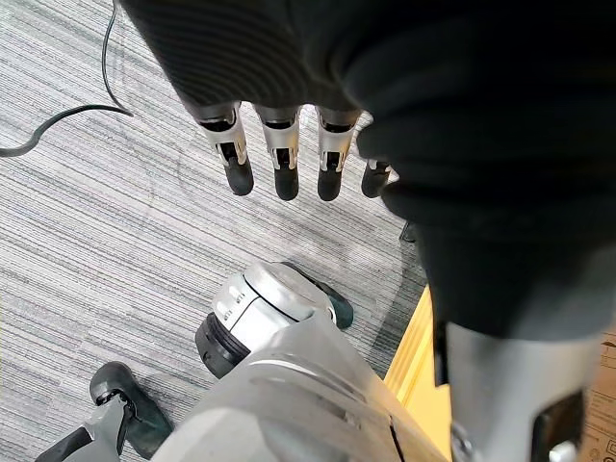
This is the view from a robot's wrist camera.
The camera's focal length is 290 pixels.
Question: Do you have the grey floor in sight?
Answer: yes

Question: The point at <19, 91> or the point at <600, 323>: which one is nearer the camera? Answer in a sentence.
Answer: In the depth comparison of the point at <19, 91> and the point at <600, 323>, the closer one is the point at <600, 323>.

